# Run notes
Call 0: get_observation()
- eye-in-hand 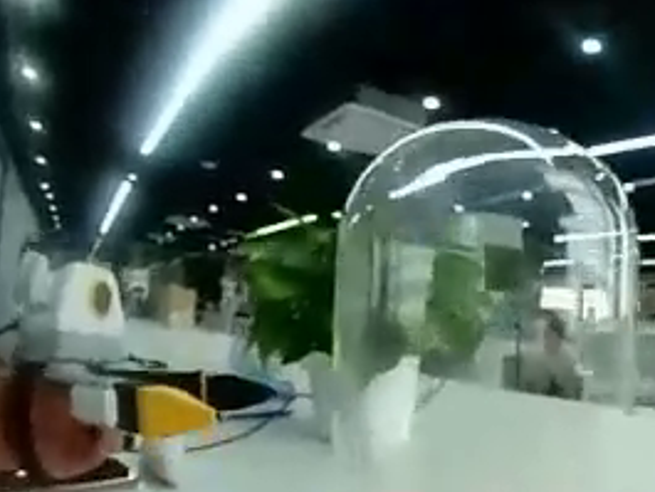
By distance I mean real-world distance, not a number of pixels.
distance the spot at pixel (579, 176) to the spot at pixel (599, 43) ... 10.8 ft
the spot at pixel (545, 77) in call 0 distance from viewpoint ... 11.0 ft
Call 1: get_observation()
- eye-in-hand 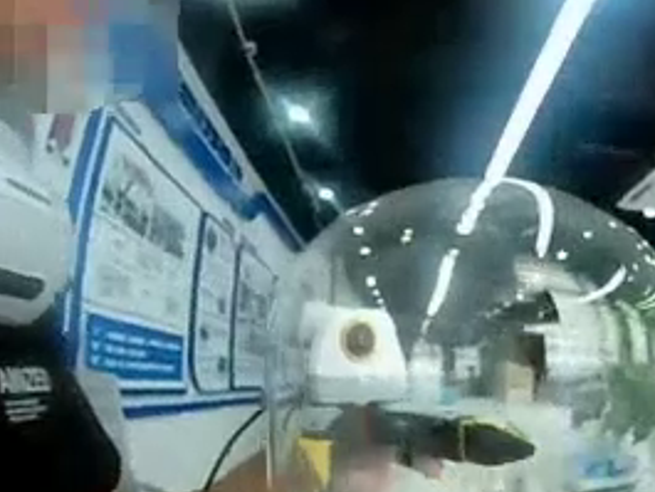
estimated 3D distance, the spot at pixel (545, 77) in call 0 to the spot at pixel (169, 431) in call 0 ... 12.2 ft
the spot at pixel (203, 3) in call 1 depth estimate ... 8.9 ft
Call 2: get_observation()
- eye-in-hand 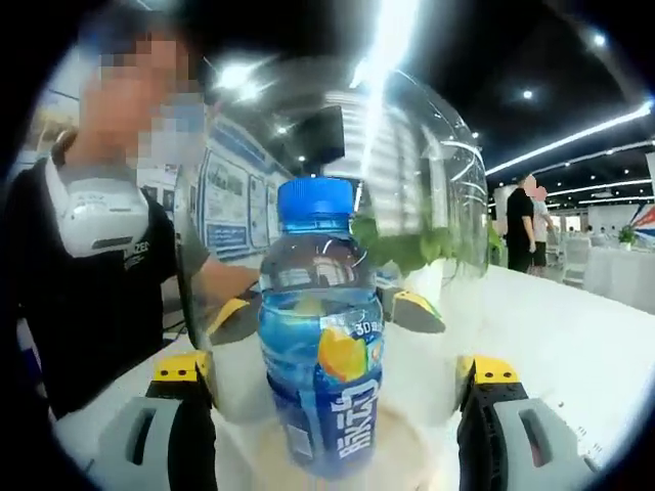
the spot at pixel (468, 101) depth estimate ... 6.7 ft
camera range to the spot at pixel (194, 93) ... 4.8 ft
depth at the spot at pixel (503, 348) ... 0.9 ft
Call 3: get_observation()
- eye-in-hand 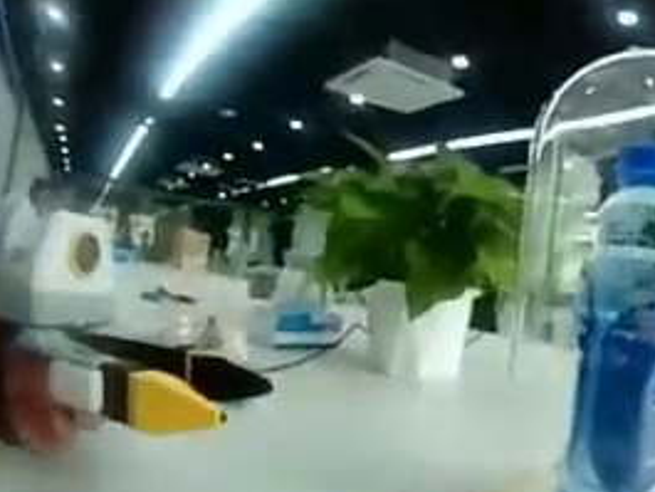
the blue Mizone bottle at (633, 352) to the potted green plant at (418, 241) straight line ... 1.4 ft
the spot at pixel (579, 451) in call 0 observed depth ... 2.1 ft
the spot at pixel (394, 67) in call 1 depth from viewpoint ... 10.6 ft
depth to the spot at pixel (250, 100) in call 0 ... 14.7 ft
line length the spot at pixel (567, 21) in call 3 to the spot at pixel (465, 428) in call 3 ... 11.1 ft
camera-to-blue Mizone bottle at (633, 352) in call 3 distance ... 0.7 ft
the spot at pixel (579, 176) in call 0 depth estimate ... 0.7 ft
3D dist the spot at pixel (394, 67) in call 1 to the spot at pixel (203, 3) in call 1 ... 4.2 ft
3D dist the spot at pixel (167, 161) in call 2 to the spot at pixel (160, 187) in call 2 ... 0.9 ft
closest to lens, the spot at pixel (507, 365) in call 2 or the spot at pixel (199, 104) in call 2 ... the spot at pixel (507, 365) in call 2
